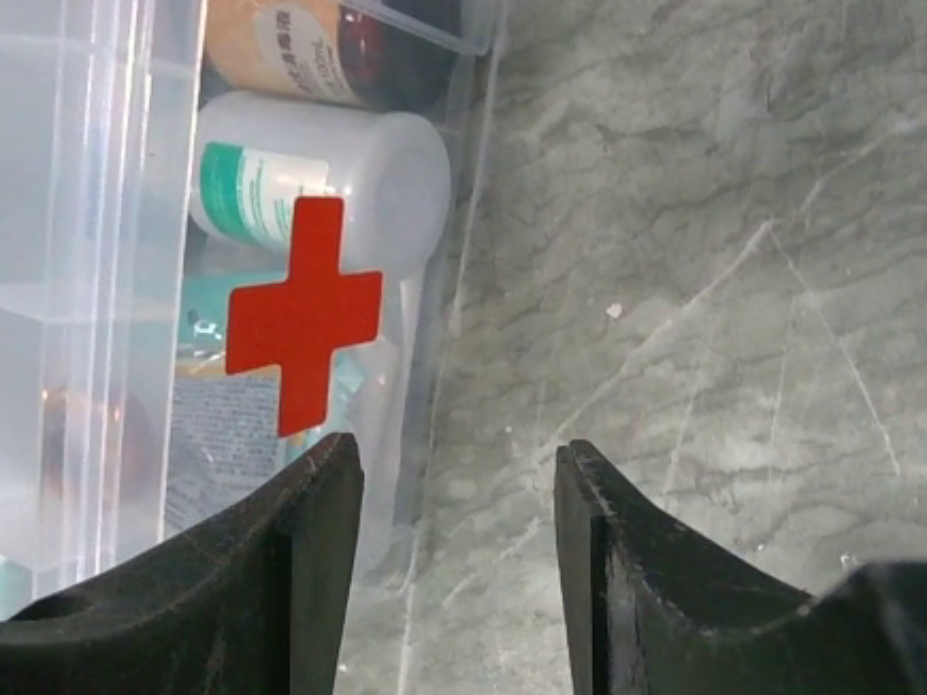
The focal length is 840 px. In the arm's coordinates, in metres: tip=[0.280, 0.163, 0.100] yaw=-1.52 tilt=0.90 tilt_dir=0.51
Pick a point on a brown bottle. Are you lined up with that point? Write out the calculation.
Brown bottle: at (335, 41)
Spot straight below the gripper: (639, 387)
Offset right in the image: about -0.066 m
Offset up in the image: about 0.088 m
Image right, in the arm's axes = (cos(yaw), sin(yaw)) = (cos(-1.52), sin(-1.52)) = (0.051, -0.999)
Image up, in the arm's axes = (-sin(yaw), cos(yaw)) = (0.999, 0.051)
Move = offset right * image right + offset up * image up = -0.066 * (0.051, -0.999) + 0.088 * (0.999, 0.051) = (0.085, 0.070) m
Target = tip + move = (0.280, 0.163) + (0.085, 0.070) = (0.365, 0.233) m
Distance to move = sqrt(0.085^2 + 0.070^2) = 0.110 m
Lined up (within 0.02 m)? 0.110 >= 0.02, so no
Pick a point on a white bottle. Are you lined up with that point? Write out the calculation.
White bottle: at (335, 190)
Spot straight below the gripper: (639, 387)
Offset right in the image: about -0.062 m
Offset up in the image: about 0.051 m
Image right, in the arm's axes = (cos(yaw), sin(yaw)) = (cos(-1.52), sin(-1.52)) = (0.051, -0.999)
Image up, in the arm's axes = (-sin(yaw), cos(yaw)) = (0.999, 0.051)
Move = offset right * image right + offset up * image up = -0.062 * (0.051, -0.999) + 0.051 * (0.999, 0.051) = (0.048, 0.065) m
Target = tip + move = (0.280, 0.163) + (0.048, 0.065) = (0.328, 0.228) m
Distance to move = sqrt(0.048^2 + 0.065^2) = 0.081 m
Lined up (within 0.02 m)? 0.081 >= 0.02, so no
